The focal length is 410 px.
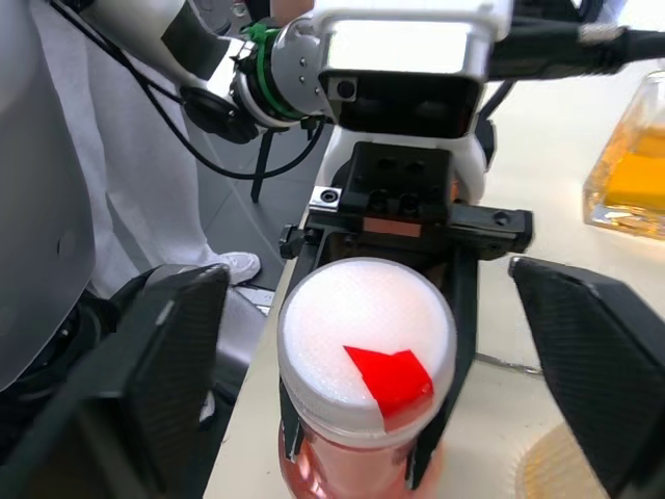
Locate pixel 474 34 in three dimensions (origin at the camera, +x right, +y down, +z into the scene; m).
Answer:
(0.031, -0.046, 0.088)

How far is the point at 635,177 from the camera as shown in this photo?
1.018ft

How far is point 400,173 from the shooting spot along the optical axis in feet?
0.438

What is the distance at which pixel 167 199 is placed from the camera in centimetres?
86.5

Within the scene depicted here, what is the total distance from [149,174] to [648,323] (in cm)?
86.9

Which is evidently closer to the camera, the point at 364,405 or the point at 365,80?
the point at 364,405

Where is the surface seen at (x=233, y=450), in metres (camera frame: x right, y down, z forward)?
(-0.061, 0.123, 0.245)

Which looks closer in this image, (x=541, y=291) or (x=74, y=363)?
(x=541, y=291)

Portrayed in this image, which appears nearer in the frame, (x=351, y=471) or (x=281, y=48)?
(x=351, y=471)

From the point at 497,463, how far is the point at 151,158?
0.778 metres

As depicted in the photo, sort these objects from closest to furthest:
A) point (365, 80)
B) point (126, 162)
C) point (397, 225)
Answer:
point (365, 80), point (397, 225), point (126, 162)

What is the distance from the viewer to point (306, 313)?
0.287ft

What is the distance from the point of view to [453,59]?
8.8 centimetres

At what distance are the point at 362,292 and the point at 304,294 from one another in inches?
0.50

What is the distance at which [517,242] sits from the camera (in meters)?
0.131

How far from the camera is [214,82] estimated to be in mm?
298

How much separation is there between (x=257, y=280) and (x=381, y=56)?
1.088 metres

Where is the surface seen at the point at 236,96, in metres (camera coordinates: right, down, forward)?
(-0.070, -0.108, 0.291)

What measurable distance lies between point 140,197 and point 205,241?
0.224 meters

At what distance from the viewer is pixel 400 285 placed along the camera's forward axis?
9.1cm

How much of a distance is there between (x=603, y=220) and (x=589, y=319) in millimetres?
327

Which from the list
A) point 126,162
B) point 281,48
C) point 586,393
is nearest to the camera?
point 586,393

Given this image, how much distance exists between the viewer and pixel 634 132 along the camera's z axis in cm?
29.8
